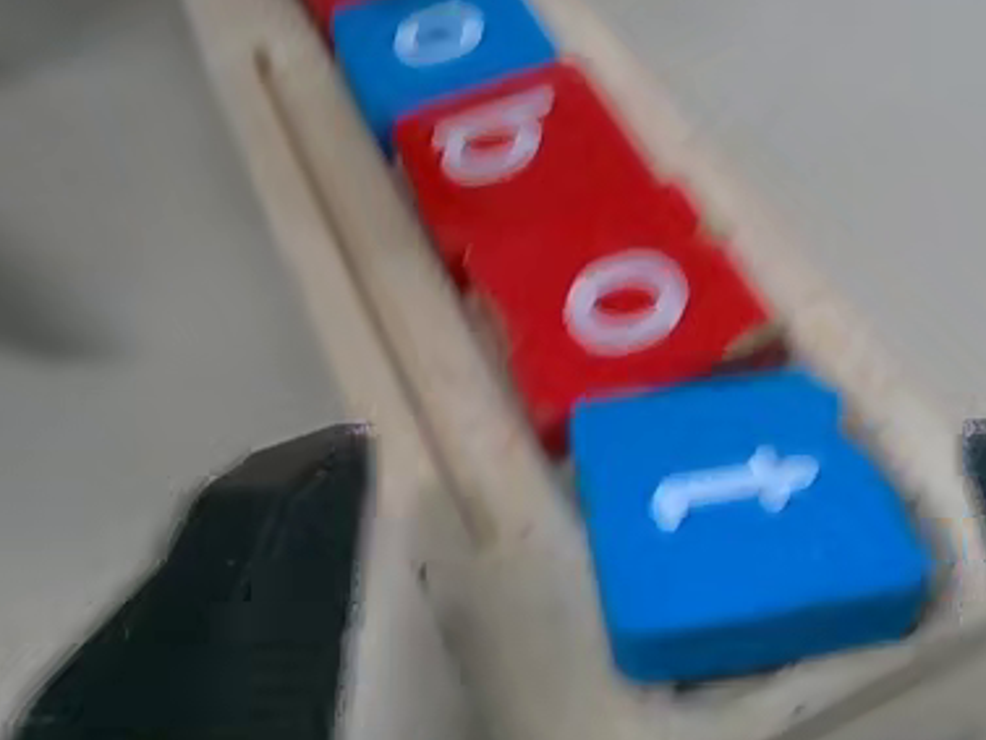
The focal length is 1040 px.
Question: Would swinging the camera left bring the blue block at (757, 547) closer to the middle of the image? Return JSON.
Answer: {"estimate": "no"}

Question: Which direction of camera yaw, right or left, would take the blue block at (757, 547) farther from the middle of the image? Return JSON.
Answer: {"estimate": "left"}

